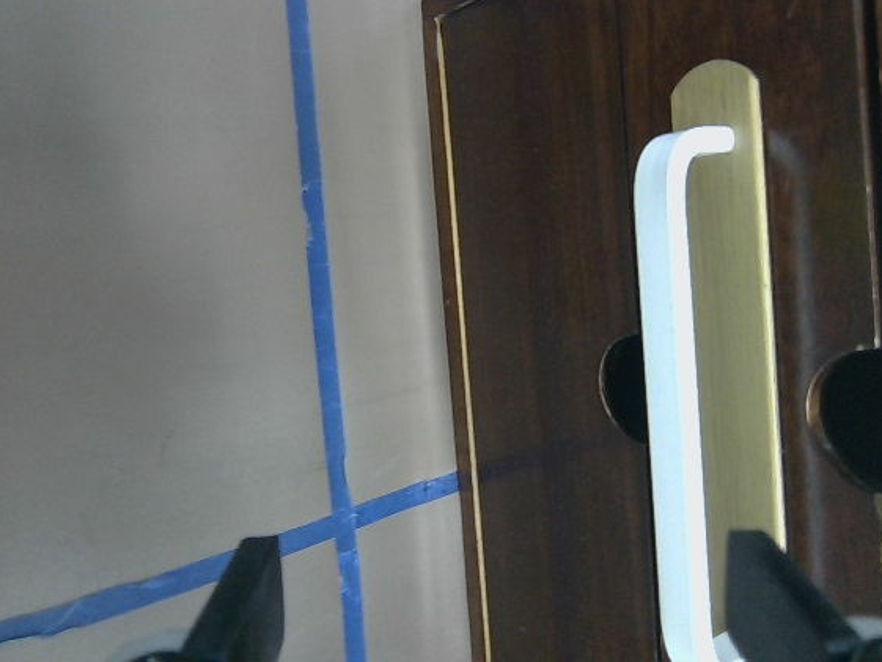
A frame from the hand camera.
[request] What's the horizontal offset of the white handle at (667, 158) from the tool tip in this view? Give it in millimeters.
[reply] 50 millimetres to the right
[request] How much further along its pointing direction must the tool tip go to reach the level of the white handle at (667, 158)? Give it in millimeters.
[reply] roughly 53 millimetres
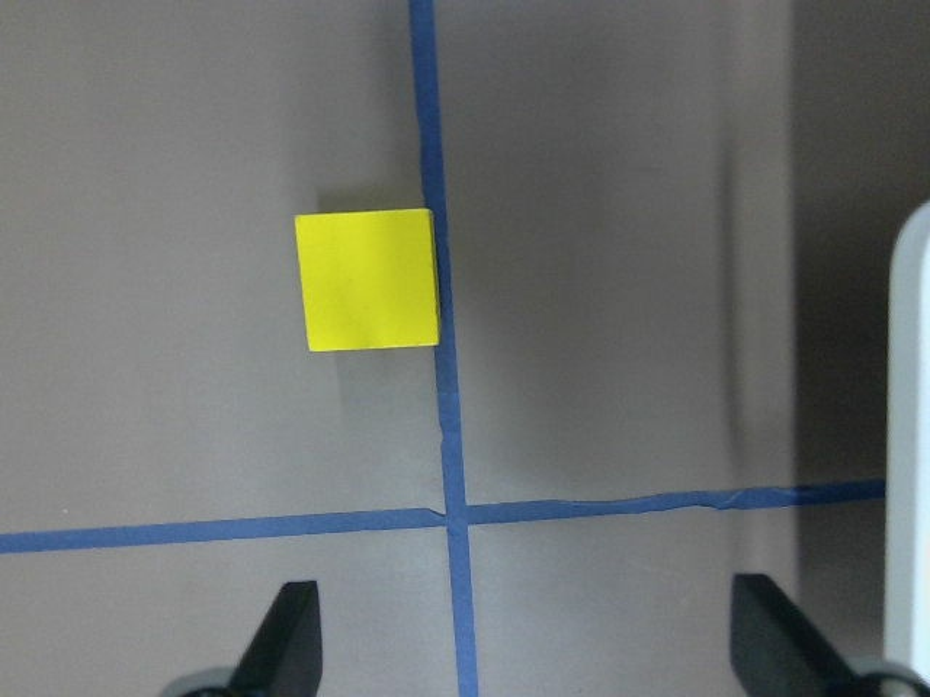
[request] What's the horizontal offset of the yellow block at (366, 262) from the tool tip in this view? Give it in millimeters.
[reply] 51 millimetres to the left
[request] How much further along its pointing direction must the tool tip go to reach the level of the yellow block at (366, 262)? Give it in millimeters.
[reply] roughly 98 millimetres
